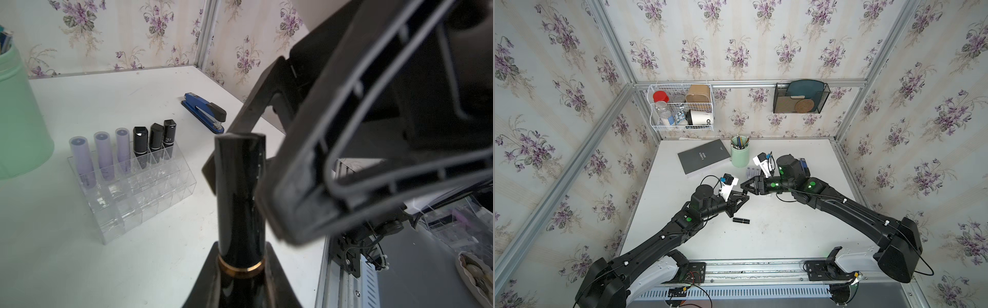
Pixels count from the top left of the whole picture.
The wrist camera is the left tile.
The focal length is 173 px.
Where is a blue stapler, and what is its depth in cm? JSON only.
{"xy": [205, 112], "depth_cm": 49.6}
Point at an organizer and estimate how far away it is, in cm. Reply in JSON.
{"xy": [160, 205], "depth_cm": 30.0}
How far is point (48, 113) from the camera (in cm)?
33.6
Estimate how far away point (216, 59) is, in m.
0.797
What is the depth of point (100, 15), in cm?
44.9
